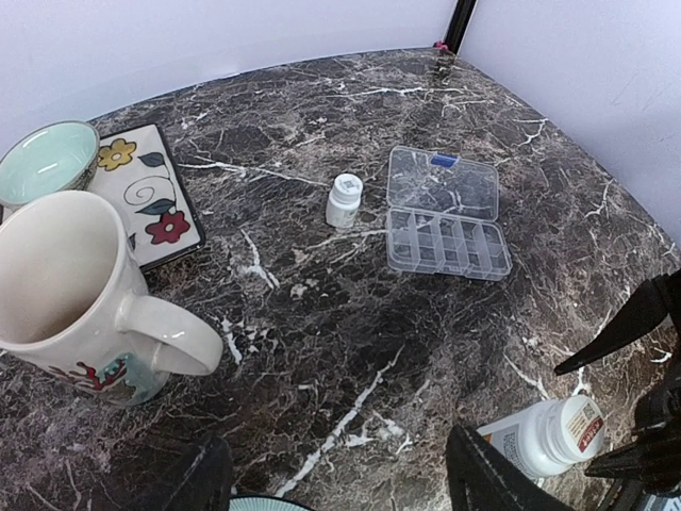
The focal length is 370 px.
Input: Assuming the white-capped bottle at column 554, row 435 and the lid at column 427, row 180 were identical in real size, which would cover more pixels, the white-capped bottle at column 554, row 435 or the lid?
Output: the white-capped bottle
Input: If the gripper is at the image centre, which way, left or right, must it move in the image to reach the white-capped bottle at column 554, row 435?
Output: right
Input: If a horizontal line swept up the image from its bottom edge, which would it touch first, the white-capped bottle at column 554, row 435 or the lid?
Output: the white-capped bottle
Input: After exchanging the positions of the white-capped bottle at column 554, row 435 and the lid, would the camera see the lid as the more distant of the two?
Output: no
